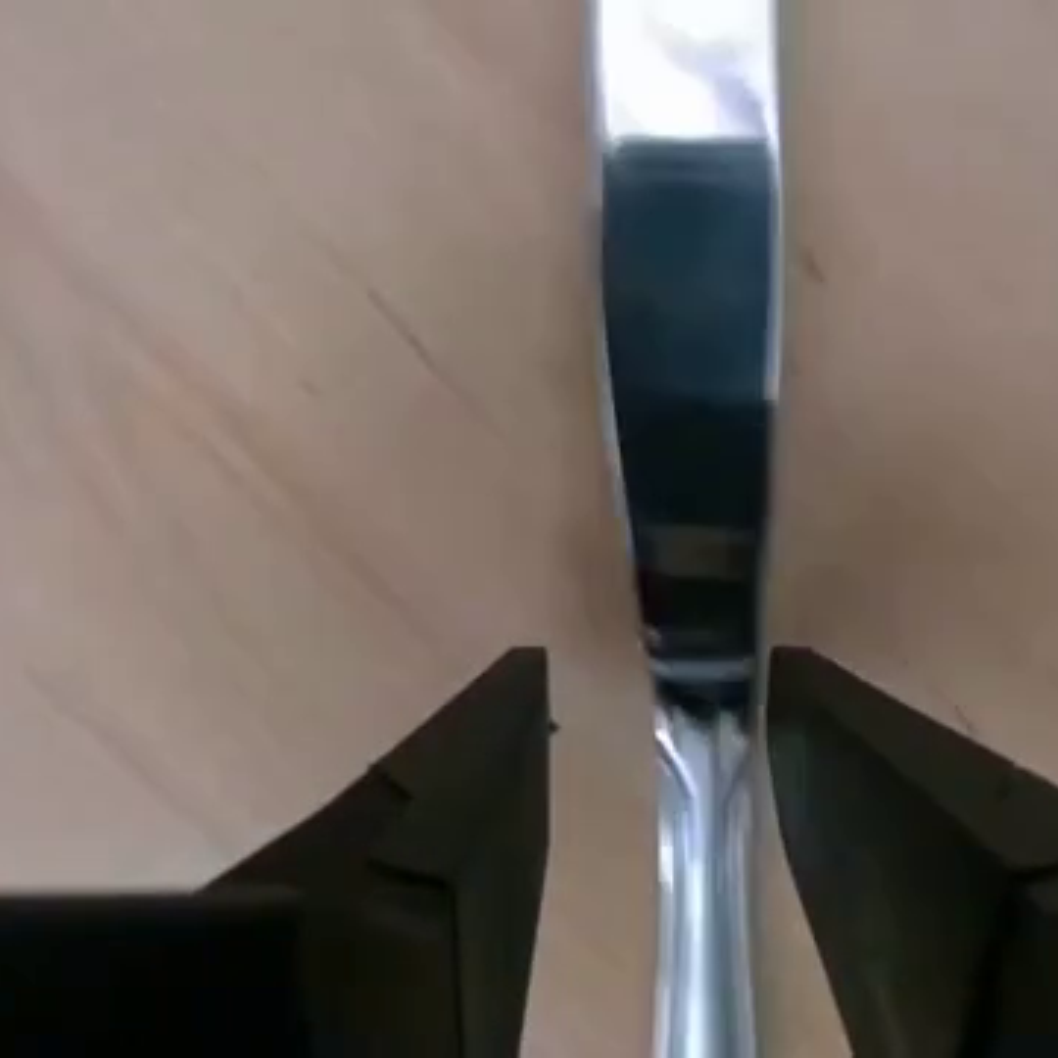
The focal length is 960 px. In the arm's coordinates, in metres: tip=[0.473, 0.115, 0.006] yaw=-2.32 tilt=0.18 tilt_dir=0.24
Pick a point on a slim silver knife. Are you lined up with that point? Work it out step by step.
Slim silver knife: at (686, 101)
Going straight down, the gripper lands at: (673, 681)
Offset right in the picture ≈ -0.001 m
Offset up in the picture ≈ 0.063 m
Picture right, in the arm's axes = (cos(yaw), sin(yaw)) = (cos(-2.32), sin(-2.32)) = (-0.681, -0.732)
Picture up, in the arm's axes = (-sin(yaw), cos(yaw)) = (0.732, -0.681)
Move = offset right * picture right + offset up * picture up = -0.001 * (-0.681, -0.732) + 0.063 * (0.732, -0.681) = (0.047, -0.042) m
New position = tip + move = (0.473, 0.115) + (0.047, -0.042) = (0.520, 0.073) m
Length of the move = sqrt(0.047^2 + (-0.042)^2) = 0.063 m
Lined up (within 0.02 m)? 0.063 >= 0.02, so no
